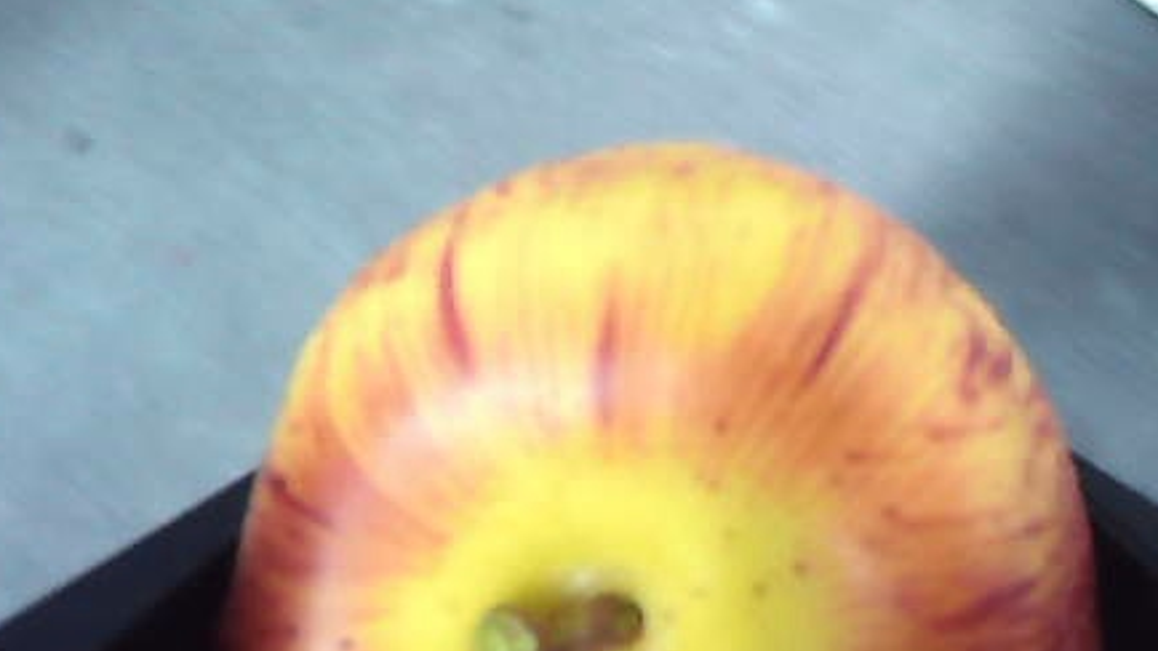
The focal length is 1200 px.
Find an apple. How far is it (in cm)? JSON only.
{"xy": [660, 510], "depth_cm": 7.7}
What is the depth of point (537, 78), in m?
0.329
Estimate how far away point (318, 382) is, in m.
0.086
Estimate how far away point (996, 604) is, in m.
0.075
